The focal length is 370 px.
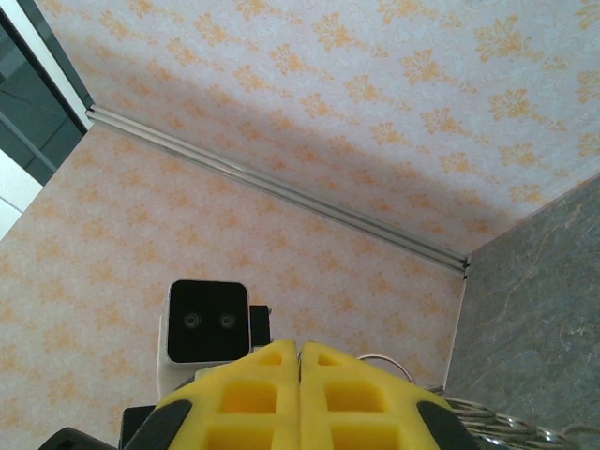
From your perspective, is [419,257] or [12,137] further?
[12,137]

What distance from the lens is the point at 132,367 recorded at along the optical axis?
0.697 meters

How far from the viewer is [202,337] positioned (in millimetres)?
181

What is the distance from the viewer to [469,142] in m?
0.550

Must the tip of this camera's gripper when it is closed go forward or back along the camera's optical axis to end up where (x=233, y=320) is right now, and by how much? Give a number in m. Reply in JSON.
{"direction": "forward", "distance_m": 0.099}

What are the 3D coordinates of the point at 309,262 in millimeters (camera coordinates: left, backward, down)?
(-14, -821, 90)

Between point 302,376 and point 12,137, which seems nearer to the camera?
point 302,376

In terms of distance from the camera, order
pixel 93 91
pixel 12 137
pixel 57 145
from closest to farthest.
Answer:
1. pixel 93 91
2. pixel 12 137
3. pixel 57 145

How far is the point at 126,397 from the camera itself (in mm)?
676

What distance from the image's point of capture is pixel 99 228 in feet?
2.595

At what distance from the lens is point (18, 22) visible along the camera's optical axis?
182.1 cm

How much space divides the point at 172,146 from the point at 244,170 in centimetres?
18.0

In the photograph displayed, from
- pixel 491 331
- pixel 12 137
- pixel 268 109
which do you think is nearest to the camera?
pixel 491 331

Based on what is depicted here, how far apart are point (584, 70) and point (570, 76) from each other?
13 millimetres

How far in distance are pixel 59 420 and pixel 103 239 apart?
34.4 centimetres

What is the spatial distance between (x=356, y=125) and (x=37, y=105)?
2.822m

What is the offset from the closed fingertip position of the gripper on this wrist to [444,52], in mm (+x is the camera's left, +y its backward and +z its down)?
(-171, -349, -242)

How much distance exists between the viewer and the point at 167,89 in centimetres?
71.9

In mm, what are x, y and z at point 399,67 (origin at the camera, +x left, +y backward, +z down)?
(-128, -485, -205)

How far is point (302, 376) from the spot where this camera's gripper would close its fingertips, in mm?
22

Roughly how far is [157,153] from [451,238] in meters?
0.706

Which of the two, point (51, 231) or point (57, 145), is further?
point (57, 145)

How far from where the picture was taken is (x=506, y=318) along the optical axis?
0.568 meters

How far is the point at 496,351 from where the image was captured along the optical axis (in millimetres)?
558

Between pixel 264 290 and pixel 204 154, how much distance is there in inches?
13.75

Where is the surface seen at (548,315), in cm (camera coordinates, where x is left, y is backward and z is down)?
(-32.3, -47.9, 12.3)

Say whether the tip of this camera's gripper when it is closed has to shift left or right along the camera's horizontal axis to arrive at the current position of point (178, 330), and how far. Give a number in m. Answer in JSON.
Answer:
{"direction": "left", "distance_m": 0.061}
